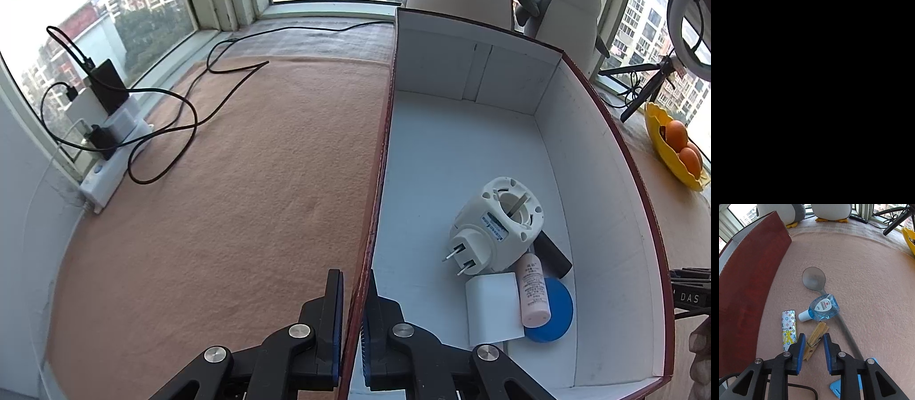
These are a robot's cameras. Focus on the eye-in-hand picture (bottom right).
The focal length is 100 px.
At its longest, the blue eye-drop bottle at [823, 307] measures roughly 5.6 centimetres.
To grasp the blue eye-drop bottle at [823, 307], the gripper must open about 2.7 centimetres.
